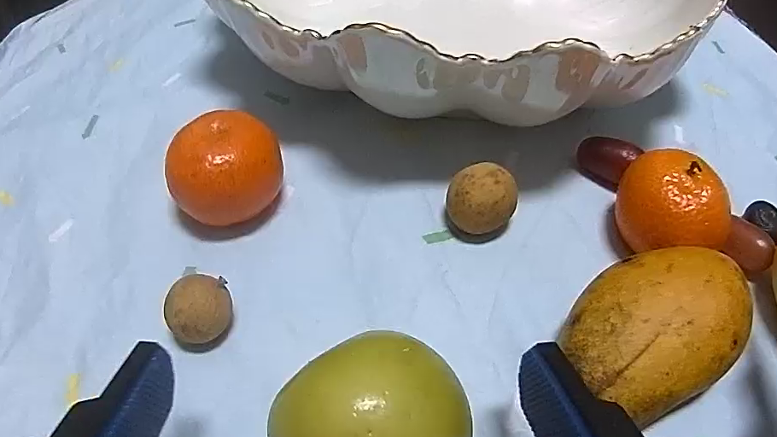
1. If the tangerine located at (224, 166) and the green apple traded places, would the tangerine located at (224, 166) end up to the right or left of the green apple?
right
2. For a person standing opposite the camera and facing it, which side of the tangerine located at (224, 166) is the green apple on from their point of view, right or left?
left
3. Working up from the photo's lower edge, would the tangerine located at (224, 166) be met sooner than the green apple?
no
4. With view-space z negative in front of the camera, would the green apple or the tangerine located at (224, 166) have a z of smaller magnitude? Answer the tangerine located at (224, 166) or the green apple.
the green apple
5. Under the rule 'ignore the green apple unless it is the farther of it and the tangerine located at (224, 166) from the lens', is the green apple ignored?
yes
